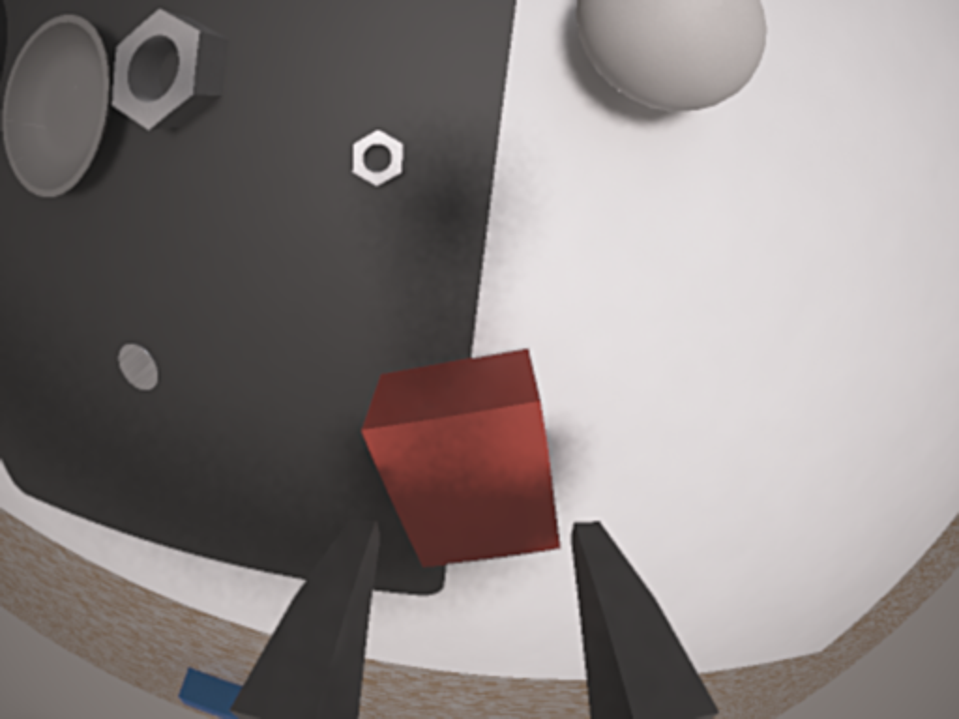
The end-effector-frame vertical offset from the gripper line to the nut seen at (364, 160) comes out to 0.10 meters up.
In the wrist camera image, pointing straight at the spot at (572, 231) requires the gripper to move up.
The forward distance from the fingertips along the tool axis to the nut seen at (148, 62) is 0.06 meters.
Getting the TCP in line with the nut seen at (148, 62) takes 0.12 meters left and 0.15 meters up.
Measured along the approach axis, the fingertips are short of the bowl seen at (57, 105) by 0.07 meters.
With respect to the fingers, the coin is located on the left.
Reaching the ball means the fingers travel 0.05 meters right, 0.13 meters up and 0.02 meters forward.
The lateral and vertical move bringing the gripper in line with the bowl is 0.18 meters left and 0.15 meters up.
